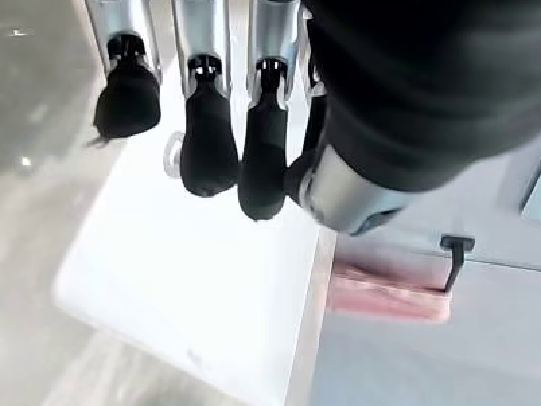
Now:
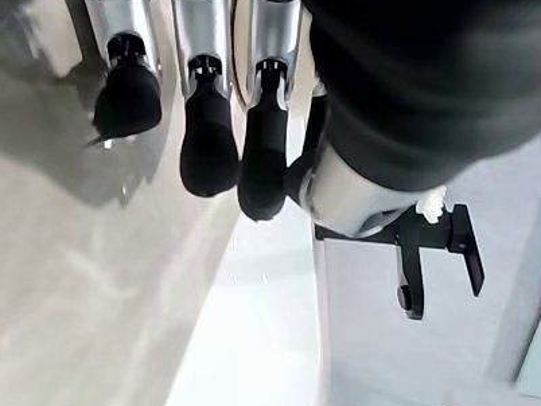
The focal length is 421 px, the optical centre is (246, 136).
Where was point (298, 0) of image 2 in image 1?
on the gripper
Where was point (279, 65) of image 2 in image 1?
on the gripper
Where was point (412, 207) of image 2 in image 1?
hidden
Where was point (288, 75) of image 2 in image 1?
on the gripper
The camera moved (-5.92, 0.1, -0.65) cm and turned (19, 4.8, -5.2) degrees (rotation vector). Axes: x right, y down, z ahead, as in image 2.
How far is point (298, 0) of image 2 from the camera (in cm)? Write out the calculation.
In image 1: it moves with the camera, so can't triangulate
Estimated depth: about 12.8 cm
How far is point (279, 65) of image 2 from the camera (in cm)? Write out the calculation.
In image 1: it moves with the camera, so can't triangulate
Estimated depth: about 14.3 cm
